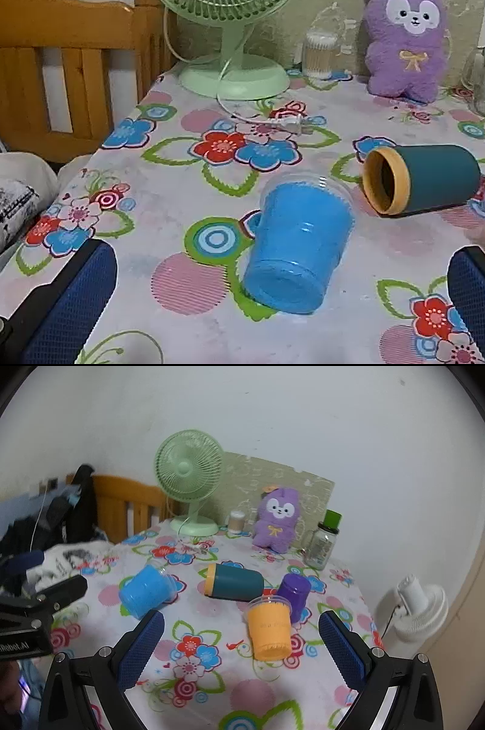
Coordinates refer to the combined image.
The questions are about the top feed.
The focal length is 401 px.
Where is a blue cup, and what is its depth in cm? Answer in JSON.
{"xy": [299, 244], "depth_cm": 24.0}
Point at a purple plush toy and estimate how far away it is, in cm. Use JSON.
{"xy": [406, 42], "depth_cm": 58.8}
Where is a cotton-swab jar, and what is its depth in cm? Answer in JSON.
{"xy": [318, 55], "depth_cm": 66.1}
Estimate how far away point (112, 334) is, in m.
0.21
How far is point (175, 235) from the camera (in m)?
0.31
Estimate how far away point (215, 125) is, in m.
0.48
